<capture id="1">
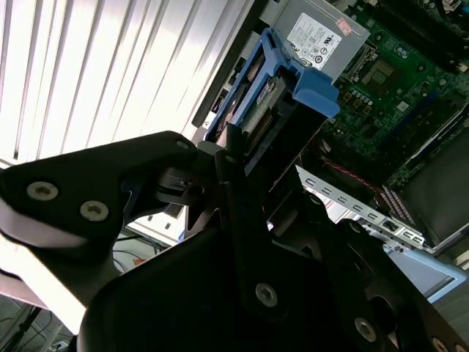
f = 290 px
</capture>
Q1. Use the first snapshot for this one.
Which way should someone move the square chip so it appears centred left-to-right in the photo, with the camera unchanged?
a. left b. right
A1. a

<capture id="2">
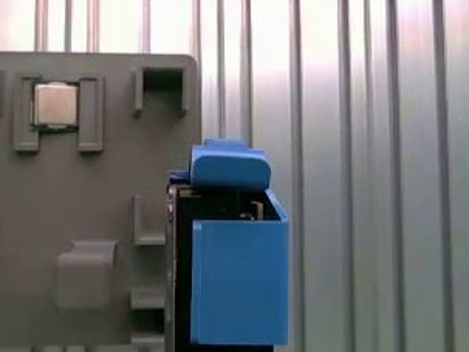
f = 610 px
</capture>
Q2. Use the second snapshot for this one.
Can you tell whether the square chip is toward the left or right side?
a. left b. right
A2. a

